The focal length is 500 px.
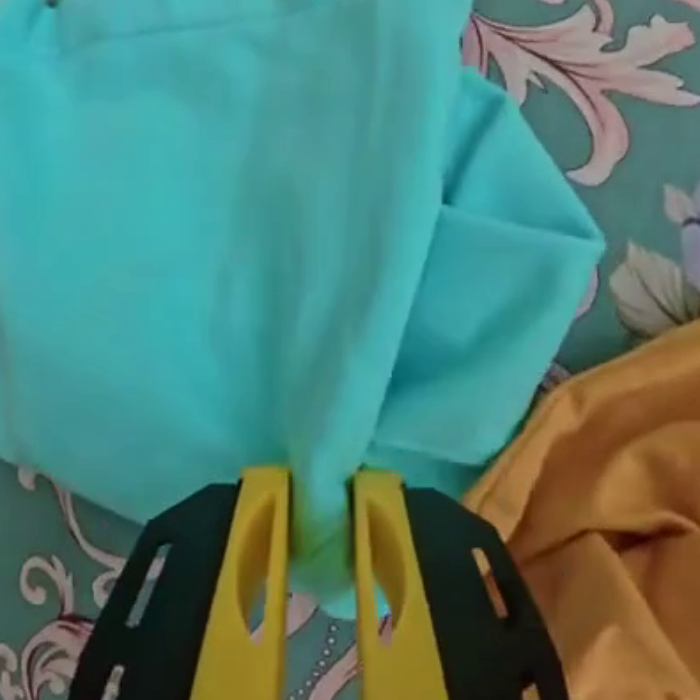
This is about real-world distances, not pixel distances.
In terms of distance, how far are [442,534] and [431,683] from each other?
0.033 meters

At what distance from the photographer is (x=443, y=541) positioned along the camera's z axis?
90 mm

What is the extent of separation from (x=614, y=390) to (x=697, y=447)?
33 millimetres

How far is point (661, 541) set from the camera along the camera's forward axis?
13.8cm

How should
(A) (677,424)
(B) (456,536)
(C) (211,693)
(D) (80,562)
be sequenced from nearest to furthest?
(C) (211,693) → (B) (456,536) → (A) (677,424) → (D) (80,562)

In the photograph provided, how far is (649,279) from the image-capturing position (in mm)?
173

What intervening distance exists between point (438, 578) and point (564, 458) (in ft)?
0.320

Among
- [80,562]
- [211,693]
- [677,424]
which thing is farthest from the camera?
[80,562]

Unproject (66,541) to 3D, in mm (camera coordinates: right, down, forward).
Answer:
(-143, 89, 212)

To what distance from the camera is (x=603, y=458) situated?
0.152 meters

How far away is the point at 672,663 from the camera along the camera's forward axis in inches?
3.89

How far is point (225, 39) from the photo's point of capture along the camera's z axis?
201 millimetres

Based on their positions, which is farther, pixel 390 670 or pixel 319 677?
pixel 319 677

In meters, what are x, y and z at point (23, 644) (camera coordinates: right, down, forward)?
(-0.187, 0.156, 0.210)

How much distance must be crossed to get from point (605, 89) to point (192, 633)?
0.232 metres

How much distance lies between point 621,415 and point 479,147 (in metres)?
0.102

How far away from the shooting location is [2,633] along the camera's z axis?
21.5 centimetres

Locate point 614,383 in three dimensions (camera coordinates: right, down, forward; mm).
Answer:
(88, 7, 156)

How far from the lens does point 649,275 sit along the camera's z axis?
0.173 metres

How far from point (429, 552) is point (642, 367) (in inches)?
4.39

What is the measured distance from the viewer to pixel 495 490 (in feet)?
0.520

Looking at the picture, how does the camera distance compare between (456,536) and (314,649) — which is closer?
(456,536)

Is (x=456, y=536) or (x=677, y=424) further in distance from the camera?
(x=677, y=424)
